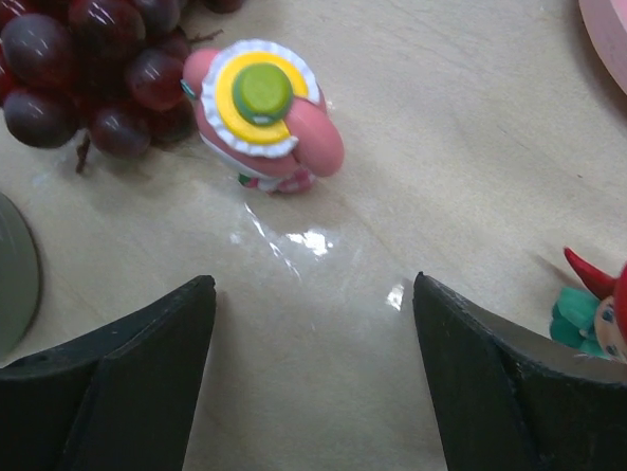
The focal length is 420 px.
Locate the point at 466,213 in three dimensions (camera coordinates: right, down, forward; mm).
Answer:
(59, -9, 160)

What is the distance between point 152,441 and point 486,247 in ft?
0.418

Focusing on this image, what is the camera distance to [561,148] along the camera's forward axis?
0.164 metres

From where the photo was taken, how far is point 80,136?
0.578 ft

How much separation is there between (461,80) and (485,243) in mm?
70

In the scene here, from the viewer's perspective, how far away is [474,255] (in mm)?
156

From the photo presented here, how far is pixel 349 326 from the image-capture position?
0.153 meters

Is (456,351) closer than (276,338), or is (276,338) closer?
(456,351)

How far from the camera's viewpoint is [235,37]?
18.5 cm

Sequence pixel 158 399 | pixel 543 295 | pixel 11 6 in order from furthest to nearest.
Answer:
pixel 543 295 > pixel 11 6 > pixel 158 399

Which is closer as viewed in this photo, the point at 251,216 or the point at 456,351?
the point at 456,351

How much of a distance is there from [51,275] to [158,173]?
0.058 meters

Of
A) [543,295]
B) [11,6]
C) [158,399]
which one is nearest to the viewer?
[158,399]

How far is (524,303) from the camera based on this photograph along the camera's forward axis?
15.1cm

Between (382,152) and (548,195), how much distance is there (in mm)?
67

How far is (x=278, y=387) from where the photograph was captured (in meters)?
0.149

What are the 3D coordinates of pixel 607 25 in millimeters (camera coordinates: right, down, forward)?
(109, -78, 152)

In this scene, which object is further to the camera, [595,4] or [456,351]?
[595,4]

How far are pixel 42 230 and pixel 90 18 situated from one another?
9.0 centimetres

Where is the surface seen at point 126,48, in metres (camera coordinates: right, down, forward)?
(-0.058, -0.058, 0.127)

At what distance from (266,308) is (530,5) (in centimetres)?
17.3

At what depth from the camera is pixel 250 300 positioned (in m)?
0.157

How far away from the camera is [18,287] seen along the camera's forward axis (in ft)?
0.484
